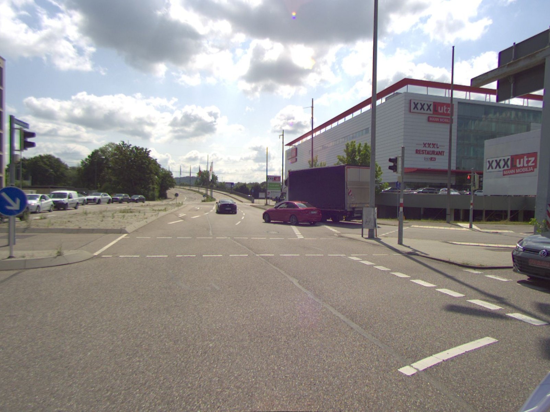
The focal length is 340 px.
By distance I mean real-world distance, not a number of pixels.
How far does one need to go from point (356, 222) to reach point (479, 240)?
33.0 ft

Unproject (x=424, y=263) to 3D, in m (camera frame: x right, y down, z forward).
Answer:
(3.81, 1.41, 8.57)

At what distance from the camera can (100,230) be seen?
13416mm

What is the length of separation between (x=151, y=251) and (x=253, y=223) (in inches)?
465

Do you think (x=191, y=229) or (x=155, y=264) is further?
(x=191, y=229)

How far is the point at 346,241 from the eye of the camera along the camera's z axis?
13030 millimetres

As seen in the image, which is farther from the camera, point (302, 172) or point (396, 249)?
point (302, 172)

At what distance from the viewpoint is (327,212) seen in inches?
943

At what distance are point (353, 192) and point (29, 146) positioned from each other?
53.2 ft

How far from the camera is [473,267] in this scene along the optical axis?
29.7 feet

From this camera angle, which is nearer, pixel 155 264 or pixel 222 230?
pixel 155 264

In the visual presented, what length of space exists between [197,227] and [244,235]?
4.45 meters

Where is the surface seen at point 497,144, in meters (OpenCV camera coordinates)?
(16.98, -4.50, 25.37)

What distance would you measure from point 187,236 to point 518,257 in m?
10.5

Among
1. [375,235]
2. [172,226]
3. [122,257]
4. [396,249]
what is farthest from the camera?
[172,226]

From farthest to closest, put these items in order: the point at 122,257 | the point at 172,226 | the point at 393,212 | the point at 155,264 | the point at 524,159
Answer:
the point at 393,212 → the point at 524,159 → the point at 172,226 → the point at 122,257 → the point at 155,264

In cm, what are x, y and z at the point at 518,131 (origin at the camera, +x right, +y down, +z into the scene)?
(1724, -506, 2349)

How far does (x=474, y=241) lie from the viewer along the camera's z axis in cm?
1310

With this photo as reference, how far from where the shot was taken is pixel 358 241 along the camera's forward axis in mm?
13011

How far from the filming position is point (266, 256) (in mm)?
8986

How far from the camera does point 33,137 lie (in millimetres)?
9898

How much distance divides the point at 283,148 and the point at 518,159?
32.2 meters

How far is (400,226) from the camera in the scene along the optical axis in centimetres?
2101
